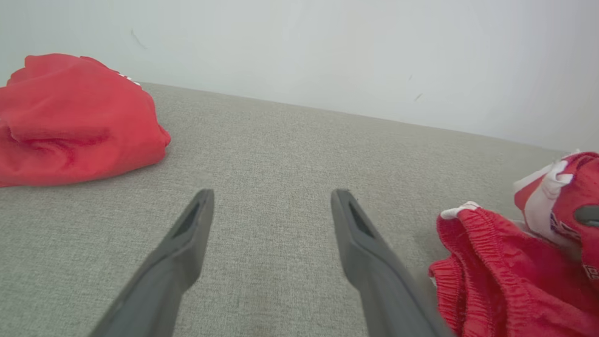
So how far away from us is the surface at <370, 269> in this picture, in centimeters?

Roughly 7.6 cm from the viewpoint.

distance camera the surface at <366, 183>
[centimeters]

Close to 29.0 cm.

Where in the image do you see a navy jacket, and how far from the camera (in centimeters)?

I don't see a navy jacket.

How distant is the garment at <524, 297> from the surface at <362, 138>, in centimeters?

Around 23.0 cm, point to point.

